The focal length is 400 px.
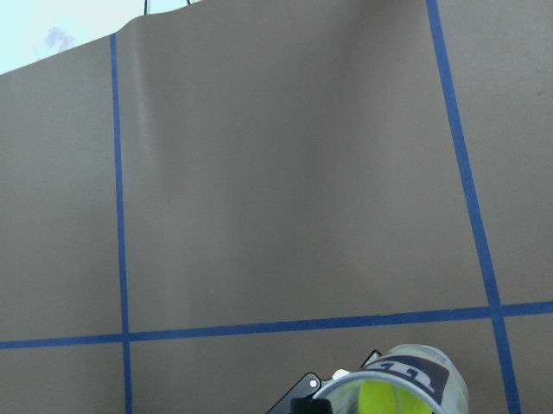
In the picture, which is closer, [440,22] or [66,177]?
[440,22]

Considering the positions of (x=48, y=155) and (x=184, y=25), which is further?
(x=48, y=155)

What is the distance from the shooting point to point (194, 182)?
1.567 feet

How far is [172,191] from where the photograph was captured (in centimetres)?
48.7

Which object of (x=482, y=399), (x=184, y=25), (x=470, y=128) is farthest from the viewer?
(x=184, y=25)

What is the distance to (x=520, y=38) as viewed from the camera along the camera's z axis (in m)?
0.377

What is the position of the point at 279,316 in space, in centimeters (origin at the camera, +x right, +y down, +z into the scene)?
(0.3, 11.8, 42.1)

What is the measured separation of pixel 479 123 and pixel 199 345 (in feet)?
1.223

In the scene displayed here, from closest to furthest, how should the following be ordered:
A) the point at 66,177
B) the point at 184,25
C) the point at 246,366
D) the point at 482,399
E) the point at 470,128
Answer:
the point at 482,399
the point at 470,128
the point at 246,366
the point at 184,25
the point at 66,177

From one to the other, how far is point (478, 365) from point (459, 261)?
92 mm

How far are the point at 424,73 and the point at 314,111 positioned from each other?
4.65 inches

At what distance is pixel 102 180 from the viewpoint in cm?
52.6

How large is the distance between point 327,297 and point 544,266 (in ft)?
0.644

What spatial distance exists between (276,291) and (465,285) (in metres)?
0.184

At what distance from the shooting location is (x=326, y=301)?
40.6 cm

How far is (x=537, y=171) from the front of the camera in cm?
35.7

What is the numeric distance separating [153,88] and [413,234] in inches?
14.48

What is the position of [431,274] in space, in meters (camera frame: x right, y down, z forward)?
(0.146, 0.065, 0.376)

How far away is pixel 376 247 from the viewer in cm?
39.7

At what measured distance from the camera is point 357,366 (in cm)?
38.9

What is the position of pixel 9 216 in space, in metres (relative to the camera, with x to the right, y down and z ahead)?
(-0.388, 0.017, 0.576)

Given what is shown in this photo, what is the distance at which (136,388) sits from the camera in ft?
1.534
